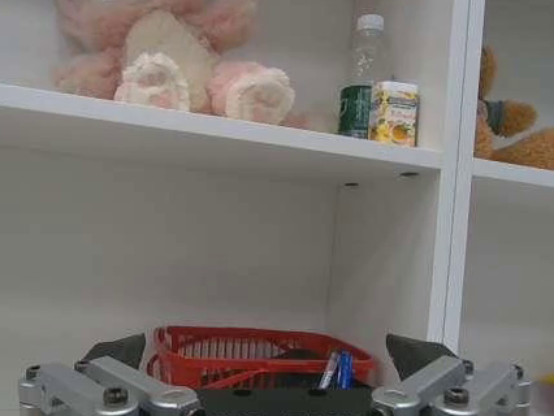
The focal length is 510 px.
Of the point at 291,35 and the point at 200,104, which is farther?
the point at 291,35

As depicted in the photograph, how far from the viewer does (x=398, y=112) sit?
1.860 ft

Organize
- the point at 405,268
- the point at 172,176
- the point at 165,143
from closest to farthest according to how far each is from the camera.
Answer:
the point at 165,143 → the point at 405,268 → the point at 172,176

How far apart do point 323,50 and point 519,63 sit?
0.351m

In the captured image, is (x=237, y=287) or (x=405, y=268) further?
(x=237, y=287)

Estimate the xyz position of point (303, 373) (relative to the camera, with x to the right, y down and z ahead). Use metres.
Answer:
(0.027, 0.170, 0.520)

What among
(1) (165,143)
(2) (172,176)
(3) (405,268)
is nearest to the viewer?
(1) (165,143)

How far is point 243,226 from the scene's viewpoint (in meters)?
0.702

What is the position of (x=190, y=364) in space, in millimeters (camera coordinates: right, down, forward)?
(-86, 155, 494)

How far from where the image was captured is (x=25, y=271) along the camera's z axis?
1.990ft

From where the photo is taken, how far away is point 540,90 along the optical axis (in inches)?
34.79

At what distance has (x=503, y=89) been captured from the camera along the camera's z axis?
2.818 feet

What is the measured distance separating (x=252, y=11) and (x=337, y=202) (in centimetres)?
29.1

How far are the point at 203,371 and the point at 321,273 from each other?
0.936 ft

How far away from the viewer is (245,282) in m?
0.699

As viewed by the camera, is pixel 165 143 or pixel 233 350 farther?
pixel 233 350

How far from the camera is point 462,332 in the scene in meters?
0.820

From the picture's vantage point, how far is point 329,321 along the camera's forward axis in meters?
0.727

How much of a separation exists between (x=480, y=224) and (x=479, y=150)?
0.283 m

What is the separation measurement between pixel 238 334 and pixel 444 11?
0.460 m

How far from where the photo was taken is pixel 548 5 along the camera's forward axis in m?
0.874

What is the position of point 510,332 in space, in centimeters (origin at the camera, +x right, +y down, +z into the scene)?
(38.0, 20.4, 84.8)

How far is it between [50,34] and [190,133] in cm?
31.2
